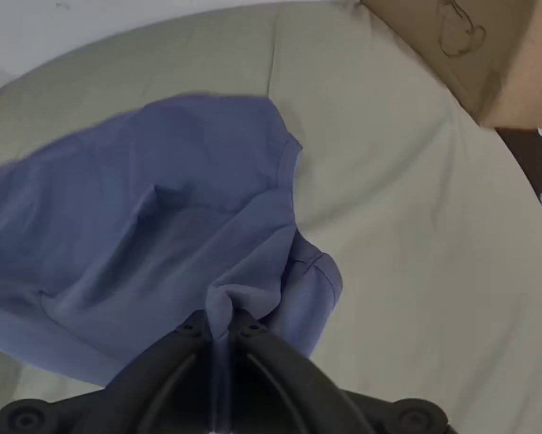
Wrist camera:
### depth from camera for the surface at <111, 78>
17.8 inches

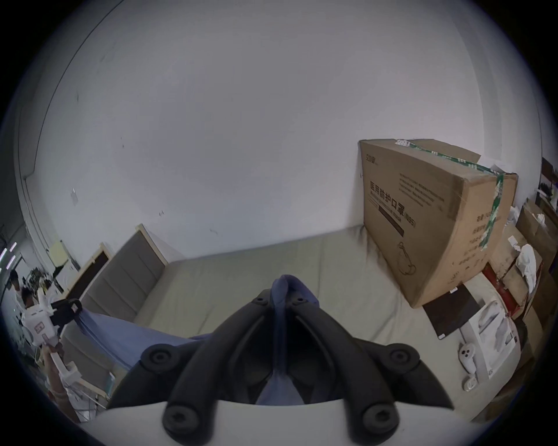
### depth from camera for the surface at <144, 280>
34.1 inches

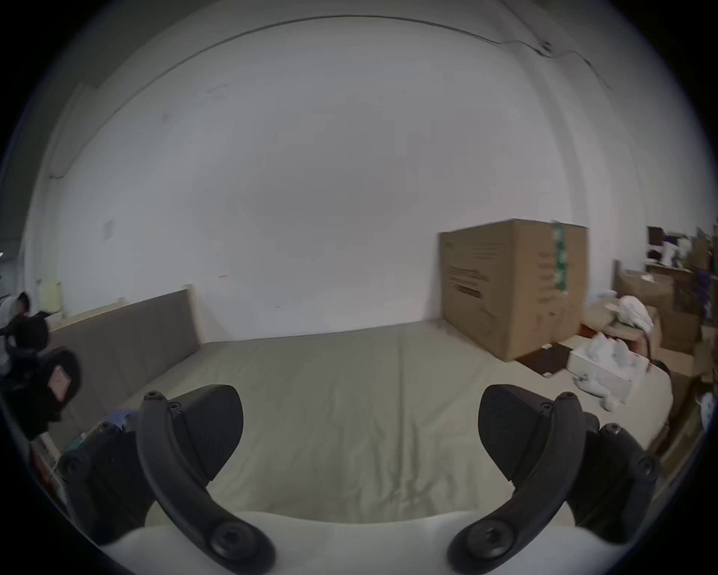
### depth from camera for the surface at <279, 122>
37.7 inches

